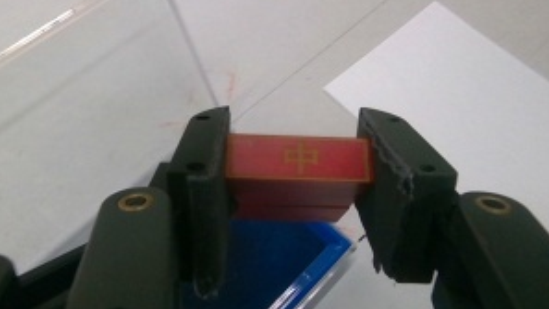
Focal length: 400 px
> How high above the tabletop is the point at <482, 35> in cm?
about 0.0 centimetres
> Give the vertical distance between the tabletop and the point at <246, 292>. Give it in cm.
about 1.5 centimetres
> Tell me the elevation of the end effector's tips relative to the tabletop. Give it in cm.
about 9.5 centimetres
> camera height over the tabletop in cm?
about 19.2 centimetres
